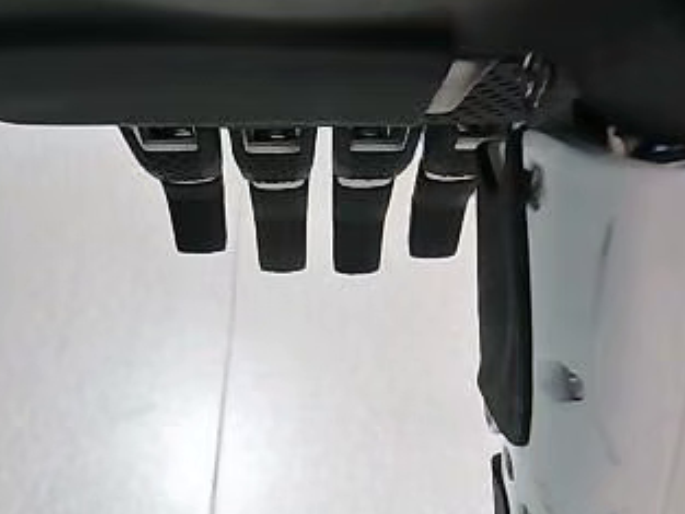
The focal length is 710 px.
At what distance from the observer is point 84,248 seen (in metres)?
0.868

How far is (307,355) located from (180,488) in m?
0.188

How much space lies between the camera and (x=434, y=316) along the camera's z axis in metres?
0.776

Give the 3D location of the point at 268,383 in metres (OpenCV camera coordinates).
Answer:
(-0.077, 0.131, 0.718)

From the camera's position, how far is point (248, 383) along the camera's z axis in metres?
0.718

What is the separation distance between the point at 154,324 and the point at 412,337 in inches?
11.18

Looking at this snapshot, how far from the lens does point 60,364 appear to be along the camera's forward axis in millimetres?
744

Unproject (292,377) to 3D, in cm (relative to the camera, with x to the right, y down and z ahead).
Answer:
(-5.2, 12.5, 72.4)

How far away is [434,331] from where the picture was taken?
76.1 centimetres

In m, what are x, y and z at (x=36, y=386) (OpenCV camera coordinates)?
(-0.319, 0.135, 0.726)

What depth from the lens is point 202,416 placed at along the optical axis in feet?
2.275

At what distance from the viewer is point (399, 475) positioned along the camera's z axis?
25.29 inches

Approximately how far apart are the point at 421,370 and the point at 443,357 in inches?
1.17

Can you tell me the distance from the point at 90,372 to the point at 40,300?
13.2 cm

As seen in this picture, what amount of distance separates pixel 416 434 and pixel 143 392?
0.920 feet

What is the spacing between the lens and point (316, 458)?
65.8cm

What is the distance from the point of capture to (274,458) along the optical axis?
25.93 inches

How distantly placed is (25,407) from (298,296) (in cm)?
30.8
